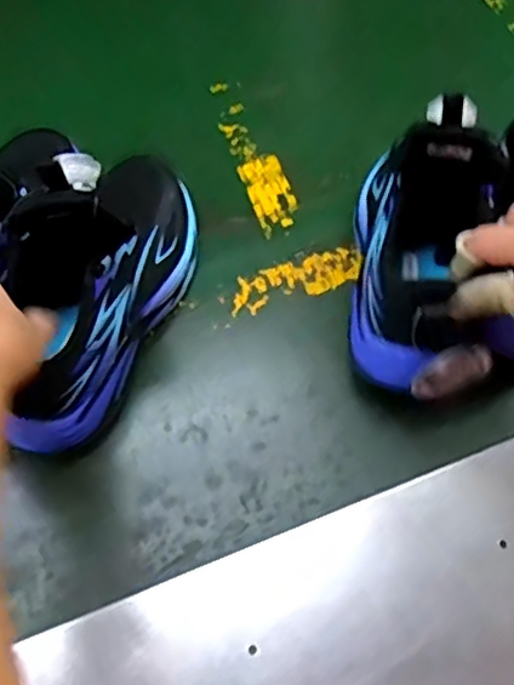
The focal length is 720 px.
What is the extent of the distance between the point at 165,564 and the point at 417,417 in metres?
0.190

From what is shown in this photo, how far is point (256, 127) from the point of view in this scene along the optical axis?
2.009 ft

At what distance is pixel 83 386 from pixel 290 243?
199 millimetres

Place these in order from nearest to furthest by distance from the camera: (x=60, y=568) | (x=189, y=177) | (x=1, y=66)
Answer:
(x=60, y=568) < (x=189, y=177) < (x=1, y=66)

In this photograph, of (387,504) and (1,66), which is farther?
(1,66)

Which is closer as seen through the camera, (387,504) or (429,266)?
(387,504)

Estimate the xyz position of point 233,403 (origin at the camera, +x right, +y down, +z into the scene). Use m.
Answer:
(-0.016, 0.041, 0.494)

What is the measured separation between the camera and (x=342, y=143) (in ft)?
1.953

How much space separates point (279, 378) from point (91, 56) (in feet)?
1.205

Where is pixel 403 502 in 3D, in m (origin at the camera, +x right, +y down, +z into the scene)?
(0.087, 0.094, 0.428)

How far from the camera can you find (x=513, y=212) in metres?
0.420

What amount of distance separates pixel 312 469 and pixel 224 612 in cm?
10.3

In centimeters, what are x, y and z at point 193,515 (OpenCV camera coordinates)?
(-3.9, 10.8, 45.8)

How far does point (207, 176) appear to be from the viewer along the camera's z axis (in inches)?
22.85

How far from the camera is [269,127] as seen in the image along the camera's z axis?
61.2cm

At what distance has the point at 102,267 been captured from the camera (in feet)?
1.442

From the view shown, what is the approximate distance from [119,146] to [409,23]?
0.305 m

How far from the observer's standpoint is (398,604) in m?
0.403

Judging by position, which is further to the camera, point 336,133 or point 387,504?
point 336,133

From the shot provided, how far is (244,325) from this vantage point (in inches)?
20.51

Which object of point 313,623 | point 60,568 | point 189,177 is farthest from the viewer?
point 189,177

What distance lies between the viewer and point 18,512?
0.465 m

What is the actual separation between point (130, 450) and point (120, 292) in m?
0.105
